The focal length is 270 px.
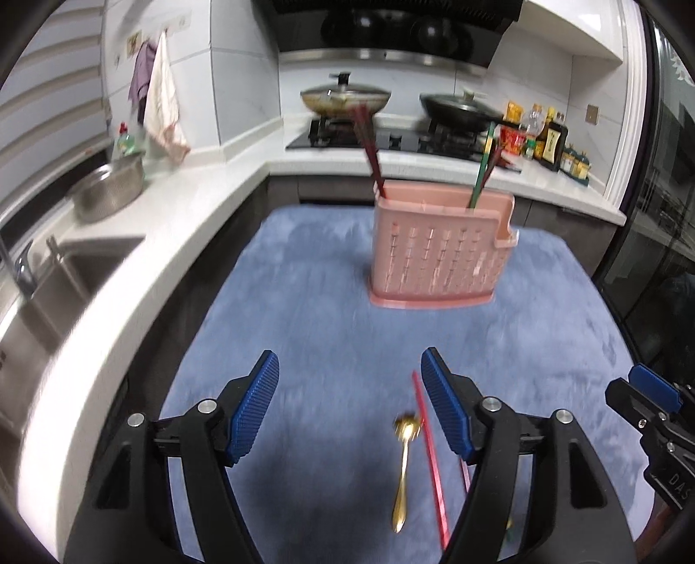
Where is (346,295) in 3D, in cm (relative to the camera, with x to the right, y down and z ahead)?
(-0.2, 1.9, 36.7)

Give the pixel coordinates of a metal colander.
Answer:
(109,191)

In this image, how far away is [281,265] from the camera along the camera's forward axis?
0.412m

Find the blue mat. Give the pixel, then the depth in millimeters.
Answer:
(313, 304), 355 millimeters

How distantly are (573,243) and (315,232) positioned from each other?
0.938 metres

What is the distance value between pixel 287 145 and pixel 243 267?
1.833 feet

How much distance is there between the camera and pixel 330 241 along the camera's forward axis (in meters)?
0.460

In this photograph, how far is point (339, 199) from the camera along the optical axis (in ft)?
2.413

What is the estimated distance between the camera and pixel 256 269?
0.405m

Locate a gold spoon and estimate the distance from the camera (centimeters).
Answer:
(404, 469), 20.2 centimeters

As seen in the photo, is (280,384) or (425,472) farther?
(280,384)

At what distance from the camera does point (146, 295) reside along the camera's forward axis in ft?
0.911

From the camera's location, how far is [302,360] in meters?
0.293

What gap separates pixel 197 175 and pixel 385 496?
30.82 inches

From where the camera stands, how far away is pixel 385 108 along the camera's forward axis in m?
1.013

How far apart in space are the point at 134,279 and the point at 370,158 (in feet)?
1.156

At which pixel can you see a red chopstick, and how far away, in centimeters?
(430,460), 20.5 centimeters

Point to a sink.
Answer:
[52,282]

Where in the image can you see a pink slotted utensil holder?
(439, 247)

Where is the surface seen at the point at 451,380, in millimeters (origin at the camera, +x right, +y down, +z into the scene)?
(38, 37, 90)

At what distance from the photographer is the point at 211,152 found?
0.630 meters

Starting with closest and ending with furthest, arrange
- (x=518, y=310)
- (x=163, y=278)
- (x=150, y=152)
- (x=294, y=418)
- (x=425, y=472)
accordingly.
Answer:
(x=425, y=472) → (x=294, y=418) → (x=163, y=278) → (x=518, y=310) → (x=150, y=152)

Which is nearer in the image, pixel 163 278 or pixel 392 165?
pixel 163 278
